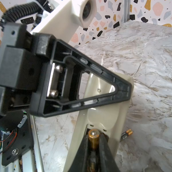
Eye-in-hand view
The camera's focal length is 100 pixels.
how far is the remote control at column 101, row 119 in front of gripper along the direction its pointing 0.9 cm
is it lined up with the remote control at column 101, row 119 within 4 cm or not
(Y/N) Y
